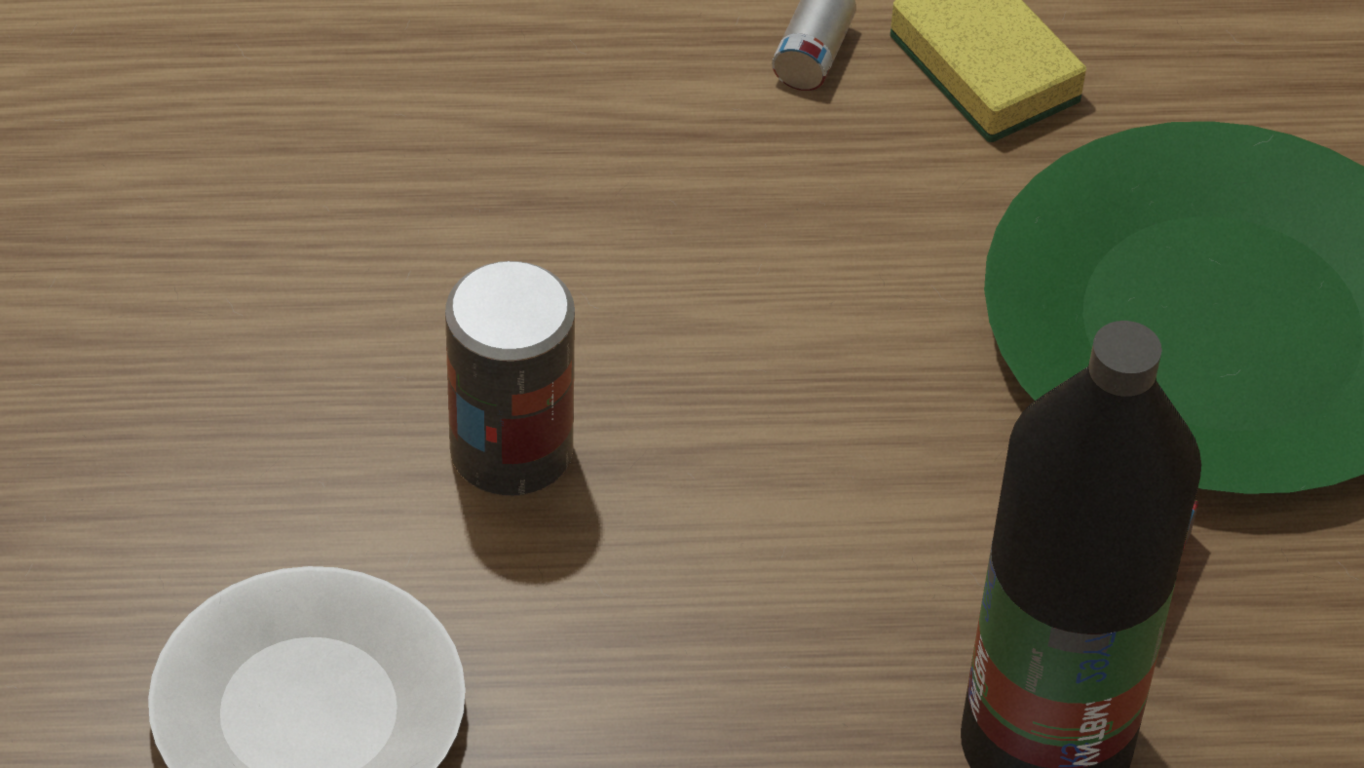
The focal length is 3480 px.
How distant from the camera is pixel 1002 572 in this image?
162.4 cm

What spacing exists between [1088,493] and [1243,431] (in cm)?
36.1

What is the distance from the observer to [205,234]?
1958 millimetres

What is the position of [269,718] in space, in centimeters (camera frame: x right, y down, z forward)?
(-20.8, 16.8, 175.0)

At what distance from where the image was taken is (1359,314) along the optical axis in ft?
6.371

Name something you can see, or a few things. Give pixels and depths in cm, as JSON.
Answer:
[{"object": "can", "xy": [511, 377], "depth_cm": 176.6}, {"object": "bottle", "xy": [1081, 564], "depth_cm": 157.4}]

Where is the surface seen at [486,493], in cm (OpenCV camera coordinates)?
(-10.4, 5.8, 184.9)

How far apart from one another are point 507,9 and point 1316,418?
0.544m

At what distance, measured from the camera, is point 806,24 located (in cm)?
203.1

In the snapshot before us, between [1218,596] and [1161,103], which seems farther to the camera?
[1161,103]

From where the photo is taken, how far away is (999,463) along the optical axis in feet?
6.144

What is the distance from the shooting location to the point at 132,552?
5.963 ft

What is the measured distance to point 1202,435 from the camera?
1881 millimetres

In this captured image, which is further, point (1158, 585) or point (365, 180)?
point (365, 180)

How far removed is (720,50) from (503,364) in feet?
1.230

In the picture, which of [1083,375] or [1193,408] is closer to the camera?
[1083,375]

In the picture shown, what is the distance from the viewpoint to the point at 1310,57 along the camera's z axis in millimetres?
2073
